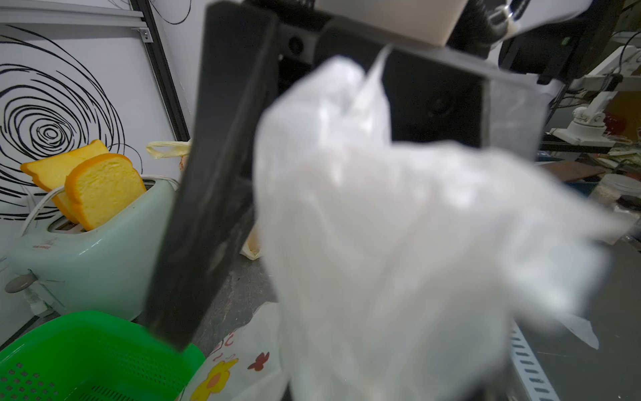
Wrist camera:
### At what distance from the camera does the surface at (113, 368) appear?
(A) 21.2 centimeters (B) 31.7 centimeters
B

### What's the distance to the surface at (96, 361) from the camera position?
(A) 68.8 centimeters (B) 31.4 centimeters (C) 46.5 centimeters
B

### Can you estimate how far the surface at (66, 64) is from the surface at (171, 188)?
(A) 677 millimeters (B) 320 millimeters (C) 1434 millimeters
B

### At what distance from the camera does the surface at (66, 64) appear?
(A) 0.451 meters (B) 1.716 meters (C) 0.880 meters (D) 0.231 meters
A

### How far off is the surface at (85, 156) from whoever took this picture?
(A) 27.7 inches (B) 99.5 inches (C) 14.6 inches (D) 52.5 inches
C

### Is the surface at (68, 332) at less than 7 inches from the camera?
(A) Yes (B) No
B

